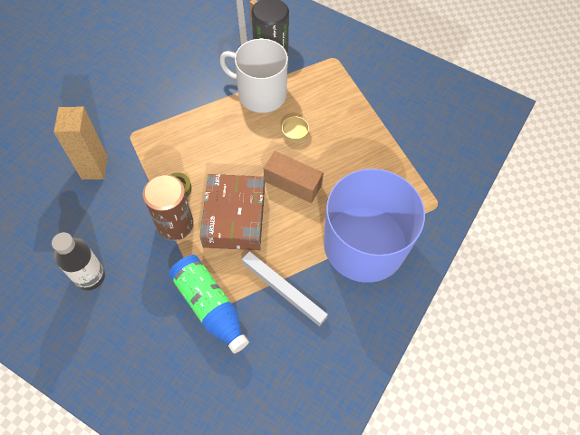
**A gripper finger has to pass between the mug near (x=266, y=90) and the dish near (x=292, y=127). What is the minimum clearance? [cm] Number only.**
4.2

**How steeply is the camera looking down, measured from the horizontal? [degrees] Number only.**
63

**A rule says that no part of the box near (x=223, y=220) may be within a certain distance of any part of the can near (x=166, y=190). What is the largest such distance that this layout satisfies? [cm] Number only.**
2.1

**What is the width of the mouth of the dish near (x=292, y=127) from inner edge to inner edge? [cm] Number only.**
5.0

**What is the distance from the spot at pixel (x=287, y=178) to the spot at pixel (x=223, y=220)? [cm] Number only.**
13.9

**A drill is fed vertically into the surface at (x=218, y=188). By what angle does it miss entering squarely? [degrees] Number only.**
0

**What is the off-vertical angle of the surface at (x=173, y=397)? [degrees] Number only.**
90

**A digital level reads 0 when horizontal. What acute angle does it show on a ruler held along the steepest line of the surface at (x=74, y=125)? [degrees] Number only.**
1

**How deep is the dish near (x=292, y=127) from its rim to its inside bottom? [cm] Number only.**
1.5

